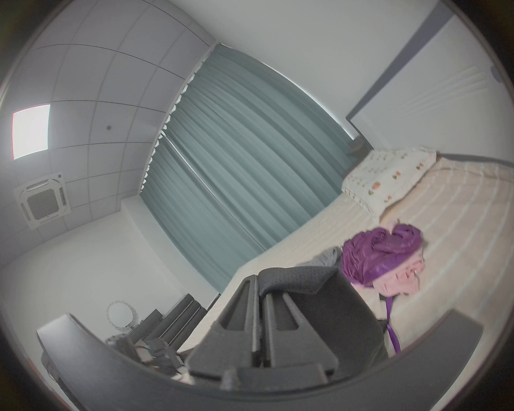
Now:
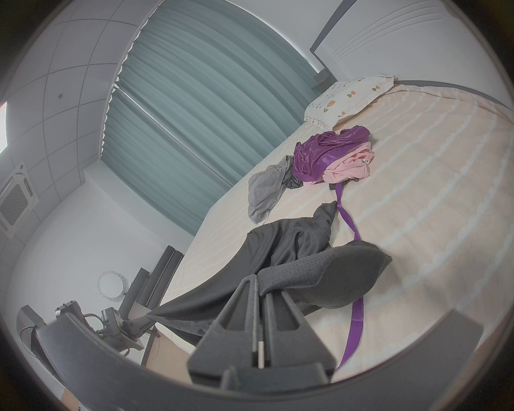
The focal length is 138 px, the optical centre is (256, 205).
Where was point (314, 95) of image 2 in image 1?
[349, 161]
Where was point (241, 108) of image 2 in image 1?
[278, 174]
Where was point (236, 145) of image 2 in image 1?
[272, 210]
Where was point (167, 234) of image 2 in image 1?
[189, 282]
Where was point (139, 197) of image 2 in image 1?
[169, 239]
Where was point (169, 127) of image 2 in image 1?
[208, 183]
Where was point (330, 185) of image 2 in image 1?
[380, 295]
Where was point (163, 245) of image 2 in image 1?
[182, 292]
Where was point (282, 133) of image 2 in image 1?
[318, 201]
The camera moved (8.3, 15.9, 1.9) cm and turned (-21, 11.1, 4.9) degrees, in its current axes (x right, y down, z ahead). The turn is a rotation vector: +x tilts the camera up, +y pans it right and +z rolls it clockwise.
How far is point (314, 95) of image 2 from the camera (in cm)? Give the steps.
In image 1: (349, 161)
Lens distortion: too large to triangulate
Estimated depth ≈ 116.4 cm
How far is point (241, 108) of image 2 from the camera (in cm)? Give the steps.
In image 1: (278, 174)
Lens distortion: too large to triangulate
Estimated depth ≈ 132.6 cm
